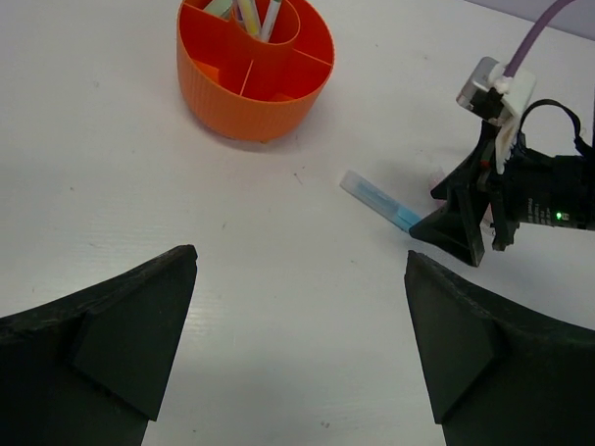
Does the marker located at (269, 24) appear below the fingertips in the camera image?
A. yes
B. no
B.
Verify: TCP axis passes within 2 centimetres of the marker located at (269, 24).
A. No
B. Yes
A.
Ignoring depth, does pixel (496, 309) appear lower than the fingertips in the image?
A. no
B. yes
B.
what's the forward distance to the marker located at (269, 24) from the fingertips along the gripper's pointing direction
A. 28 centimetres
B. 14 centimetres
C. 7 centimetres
A.
